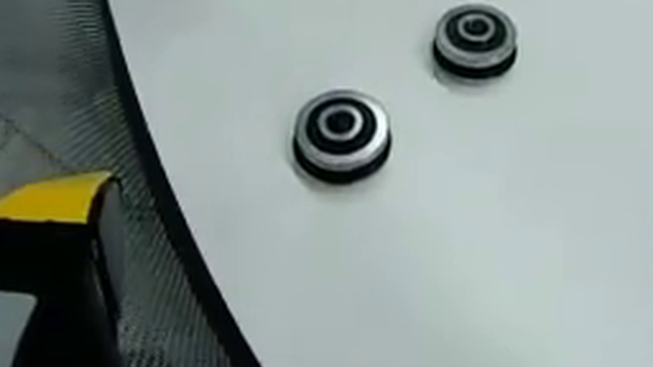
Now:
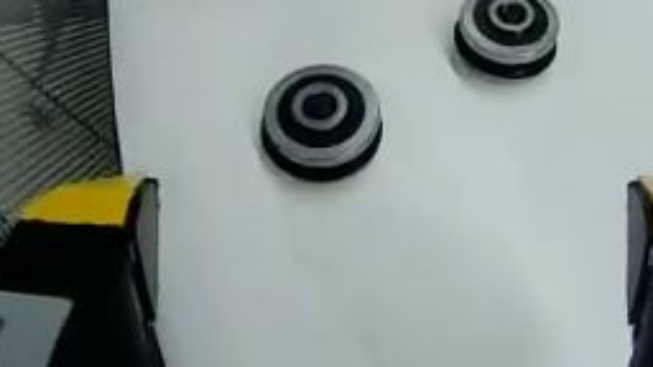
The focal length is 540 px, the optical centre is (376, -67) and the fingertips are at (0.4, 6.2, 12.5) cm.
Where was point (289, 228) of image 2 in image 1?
[328, 222]
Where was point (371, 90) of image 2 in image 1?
[377, 105]
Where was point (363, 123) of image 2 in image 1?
[376, 132]
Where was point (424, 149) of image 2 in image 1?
[423, 147]
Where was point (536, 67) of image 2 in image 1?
[503, 67]
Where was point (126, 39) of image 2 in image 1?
[148, 91]
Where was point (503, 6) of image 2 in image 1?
[469, 22]
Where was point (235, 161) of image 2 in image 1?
[271, 172]
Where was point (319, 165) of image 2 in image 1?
[343, 170]
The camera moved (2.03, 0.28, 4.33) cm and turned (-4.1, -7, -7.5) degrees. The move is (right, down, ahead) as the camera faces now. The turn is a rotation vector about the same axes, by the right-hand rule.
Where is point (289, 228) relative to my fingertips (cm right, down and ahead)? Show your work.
Same point in image 1: (328, 222)
Lens distortion: noticeable, but triangulation still works here
Corrected for the turn = (328, 222) rotated by (4.1, 7, 7.5) degrees = (361, 168)
Parallax in x = 361 − 289 = 72 px
Pixels from centre = 361 − 376 = -15 px
Depth = (focal length × move right − pixels from centre × move ahead) ÷ parallax = (540 × 2.03 − (-15) × 4.33) ÷ 72 = (1096.2 − (-64.95)) ÷ 72 = 1161.15 ÷ 72 = 16.1 cm
Right of the camera ≈ -2.9 cm
Down from the camera ≈ 10.0 cm
From the fingertips = (right, down, depth) − fingertips = (-2.9, 10.0, 16.1) − (0.4, 6.2, 12.5) = (-3.3, 3.8, 3.6) cm
Between the fingers? no
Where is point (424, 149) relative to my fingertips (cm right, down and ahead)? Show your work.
Same point in image 1: (423, 147)
Lens distortion: noticeable, but triangulation still works here
Corrected for the turn = (423, 147) rotated by (4.1, 7, 7.5) degrees = (462, 115)
Parallax in x = 462 − 424 = 38 px
Pixels from centre = 462 − 376 = 86 px
Depth = (focal length × move right − pixels from centre × move ahead) ÷ parallax = (540 × 2.03 − 86 × 4.33) ÷ 38 = (1096.2 − 372.38) ÷ 38 = 723.82 ÷ 38 = 19.0 cm
Right of the camera ≈ 1.8 cm
Down from the camera ≈ 8.1 cm
From the fingertips = (right, down, depth) − fingertips = (1.8, 8.1, 19.0) − (0.4, 6.2, 12.5) = (1.4, 1.9, 6.5) cm
Between the fingers? no
